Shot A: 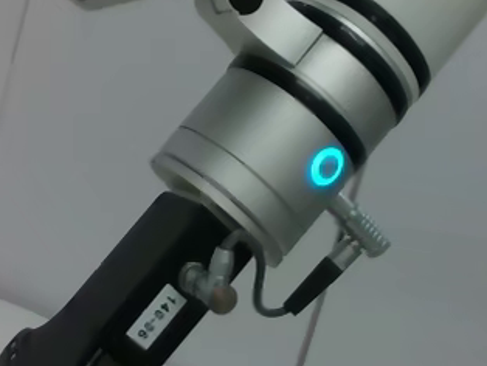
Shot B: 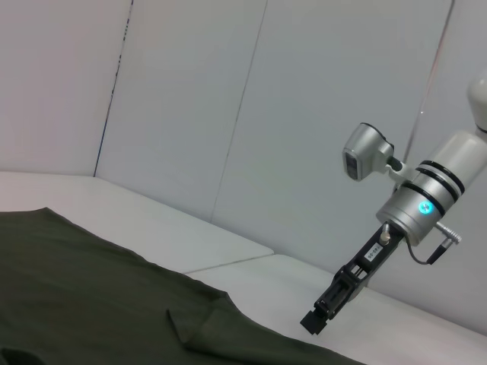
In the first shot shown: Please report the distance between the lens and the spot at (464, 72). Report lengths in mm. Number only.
826

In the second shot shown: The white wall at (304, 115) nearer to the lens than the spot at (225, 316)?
no

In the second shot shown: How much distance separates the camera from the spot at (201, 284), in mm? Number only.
634

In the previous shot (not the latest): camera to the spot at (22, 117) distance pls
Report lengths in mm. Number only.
954

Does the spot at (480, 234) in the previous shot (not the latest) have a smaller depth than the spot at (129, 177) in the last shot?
yes

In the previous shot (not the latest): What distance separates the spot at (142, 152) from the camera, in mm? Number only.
914

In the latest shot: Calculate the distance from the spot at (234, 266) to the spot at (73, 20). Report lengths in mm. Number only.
680

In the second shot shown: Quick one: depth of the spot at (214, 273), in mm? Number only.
747

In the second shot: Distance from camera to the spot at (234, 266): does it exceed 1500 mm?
no

